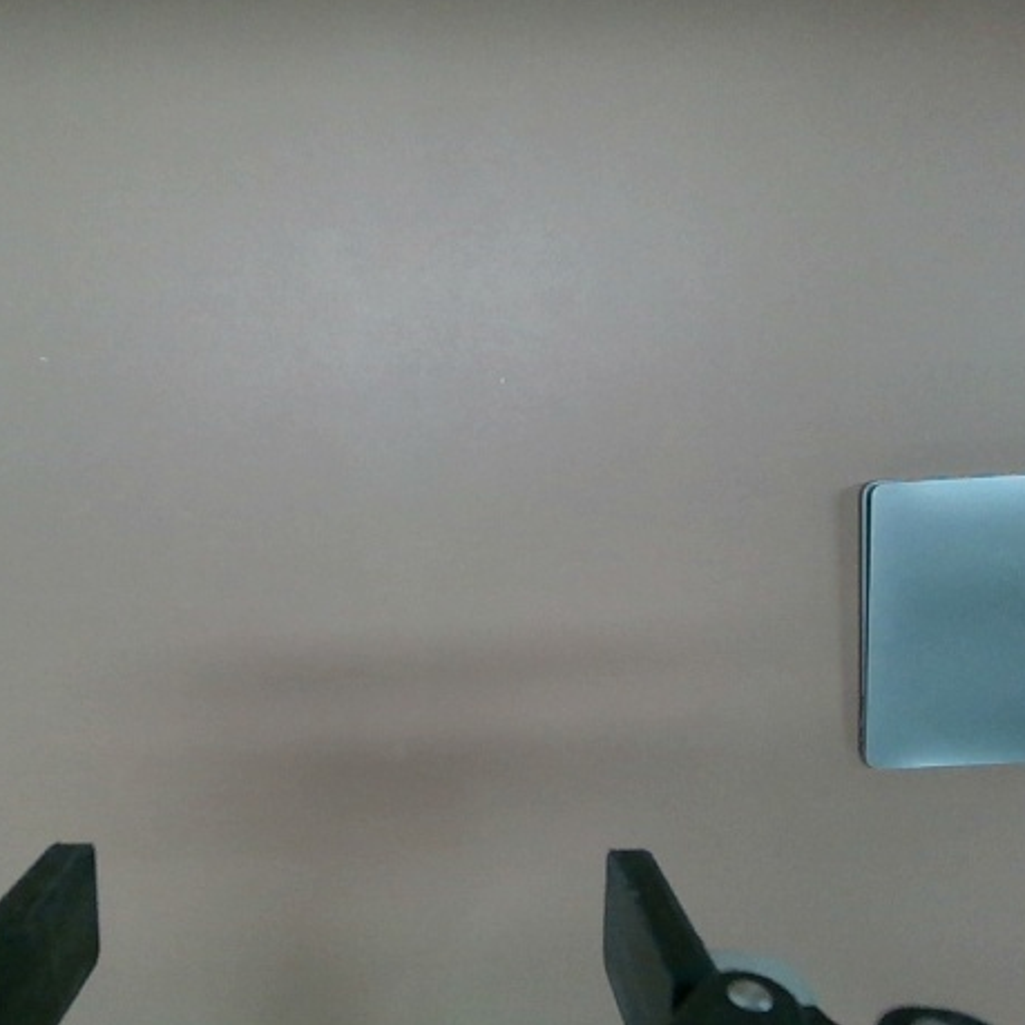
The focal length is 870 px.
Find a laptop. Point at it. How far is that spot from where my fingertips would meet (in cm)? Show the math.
Where the fingertips would meet: at (354, 866), depth ~ 16.4 cm
Laptop: at (990, 572), depth ~ 60.6 cm
Ahead = object depth - fingertip depth = 60.6 - 16.4 = 44.2 cm
Right of the fingertips ~ 42.1 cm
Down from the fingertips ~ -3.8 cm
Distance = sqrt(ahead**2 + right**2 + down**2) = sqrt(44.2**2 + 42.1**2 + (-3.8)**2) = 61.2 cm
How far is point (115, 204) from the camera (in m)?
0.600
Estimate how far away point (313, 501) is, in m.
0.618
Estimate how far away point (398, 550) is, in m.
0.620
